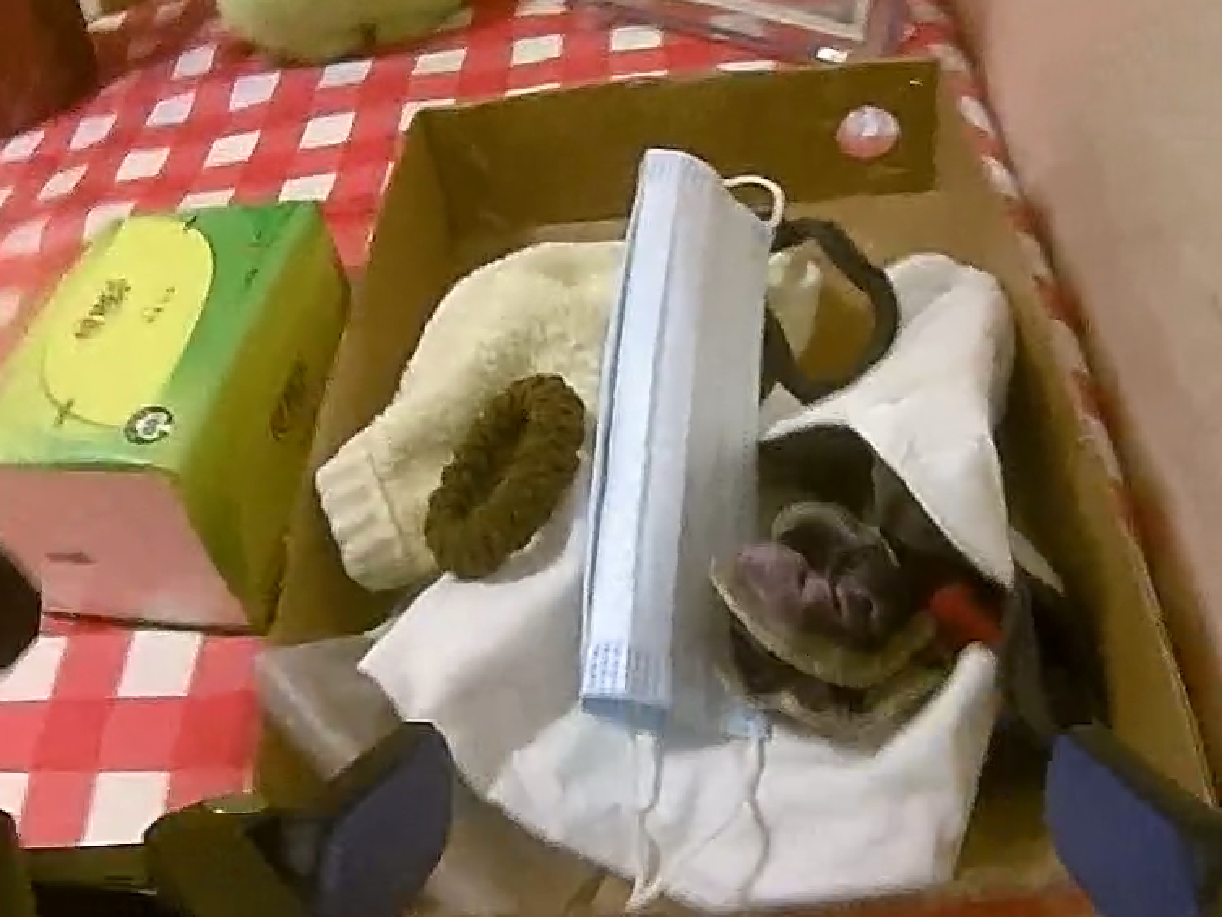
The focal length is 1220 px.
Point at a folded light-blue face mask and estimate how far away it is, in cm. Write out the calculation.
Position in the image: (675, 439)
Edges: (594, 439), (756, 449)
Size in the image = √((756 - 594)² + (449 - 439)²) = 162 px
Actual size ≈ 4.5 cm
Distance from the camera = focal length × actual size / size in the image = 1220 × 4.5 / 162 = 33.9 cm
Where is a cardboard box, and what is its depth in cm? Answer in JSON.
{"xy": [594, 138], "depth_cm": 48.4}
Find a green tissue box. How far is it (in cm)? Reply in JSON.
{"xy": [156, 406], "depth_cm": 32.7}
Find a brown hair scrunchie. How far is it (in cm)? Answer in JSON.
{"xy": [505, 479], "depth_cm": 31.0}
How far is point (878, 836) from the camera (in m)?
0.27
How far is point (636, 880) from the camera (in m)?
0.28
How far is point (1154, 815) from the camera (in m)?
0.11
